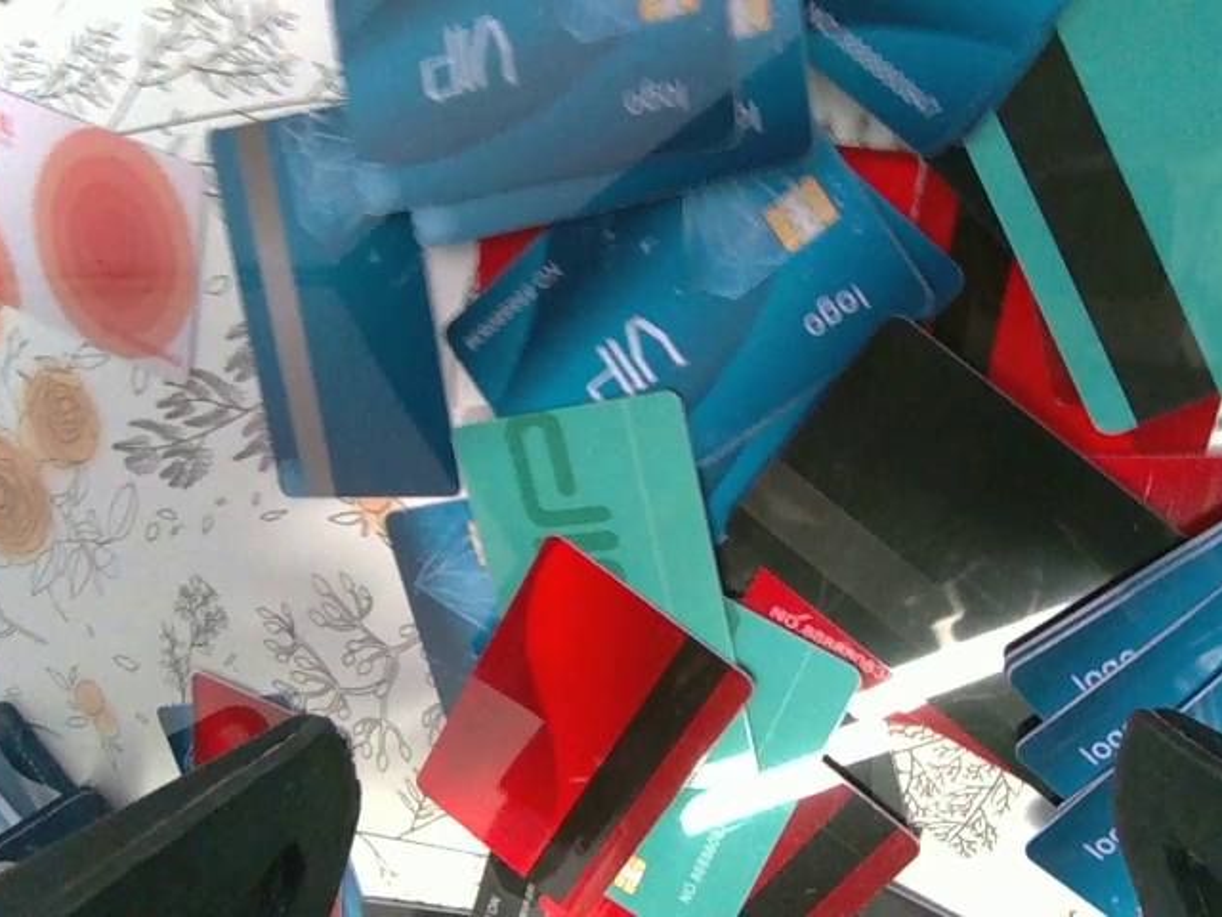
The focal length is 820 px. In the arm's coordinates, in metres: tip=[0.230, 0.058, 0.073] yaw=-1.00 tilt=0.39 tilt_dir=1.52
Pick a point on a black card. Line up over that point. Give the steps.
Black card: pixel (927, 514)
Spot straight below the gripper: (855, 571)
Error right in the image ≈ 0.013 m
Error up in the image ≈ 0.012 m
Image right, in the arm's axes = (cos(yaw), sin(yaw)) = (cos(-1.00), sin(-1.00)) = (0.540, -0.841)
Image up, in the arm's axes = (-sin(yaw), cos(yaw)) = (0.841, 0.540)
Move = error right × image right + error up × image up = 0.013 × (0.540, -0.841) + 0.012 × (0.841, 0.540) = (0.017, -0.004) m
Target = tip + move = (0.230, 0.058) + (0.017, -0.004) = (0.247, 0.054) m
Length of the move = √(0.017² + (-0.004)²) = 0.017 m
Lined up to begin with (within 0.02 m)? 0.017 < 0.02, so yes
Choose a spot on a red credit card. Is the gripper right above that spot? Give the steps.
Red credit card: pixel (600, 702)
Spot straight below the gripper: (855, 571)
Error right in the image ≈ -0.055 m
Error up in the image ≈ -0.035 m
Image right, in the arm's axes = (cos(yaw), sin(yaw)) = (cos(-1.00), sin(-1.00)) = (0.540, -0.841)
Image up, in the arm's axes = (-sin(yaw), cos(yaw)) = (0.841, 0.540)
Move = error right × image right + error up × image up = -0.055 × (0.540, -0.841) + (-0.035) × (0.841, 0.540) = (-0.059, 0.027) m
Target = tip + move = (0.230, 0.058) + (-0.059, 0.027) = (0.171, 0.085) m
Length of the move = √((-0.059)² + 0.027²) = 0.065 m
Lined up (within 0.02 m)? 0.065 ≥ 0.02, so no
